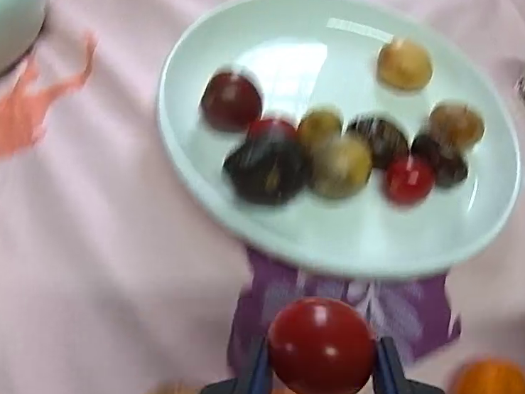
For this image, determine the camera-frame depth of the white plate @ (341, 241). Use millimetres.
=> 256 mm
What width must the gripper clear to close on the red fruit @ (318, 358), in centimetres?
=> 3.0 cm
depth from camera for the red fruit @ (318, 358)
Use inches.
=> 4.3 in
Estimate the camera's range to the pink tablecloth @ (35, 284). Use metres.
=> 0.203 m
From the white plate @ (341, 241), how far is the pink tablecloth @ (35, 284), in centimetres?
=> 17.9 cm
